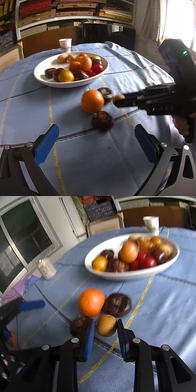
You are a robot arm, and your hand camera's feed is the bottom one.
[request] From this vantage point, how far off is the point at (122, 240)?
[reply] roughly 31.9 centimeters
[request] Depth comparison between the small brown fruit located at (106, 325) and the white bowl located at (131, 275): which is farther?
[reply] the white bowl
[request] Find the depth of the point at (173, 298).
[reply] roughly 13.0 centimeters
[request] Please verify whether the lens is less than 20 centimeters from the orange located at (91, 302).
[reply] yep
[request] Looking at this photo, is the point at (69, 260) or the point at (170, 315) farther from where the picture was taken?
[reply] the point at (69, 260)
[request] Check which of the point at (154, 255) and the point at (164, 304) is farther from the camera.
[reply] the point at (154, 255)
